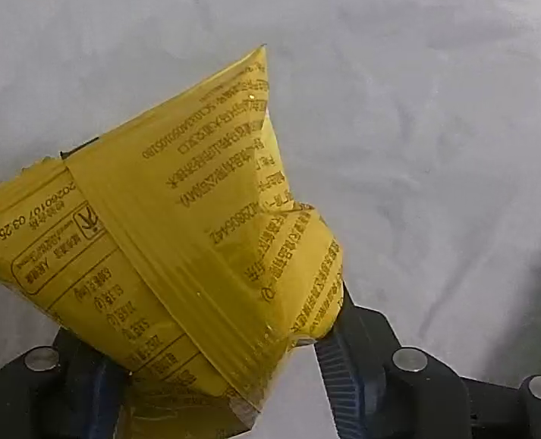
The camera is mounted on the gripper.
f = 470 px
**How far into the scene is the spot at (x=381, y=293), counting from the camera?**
10.2 inches

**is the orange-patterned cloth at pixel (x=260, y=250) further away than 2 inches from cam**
I can't spot any orange-patterned cloth.

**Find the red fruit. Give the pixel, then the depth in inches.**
I can't answer that: there isn't a red fruit in the photo.

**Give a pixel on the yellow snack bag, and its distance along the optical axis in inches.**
(x=168, y=250), 3.2 inches

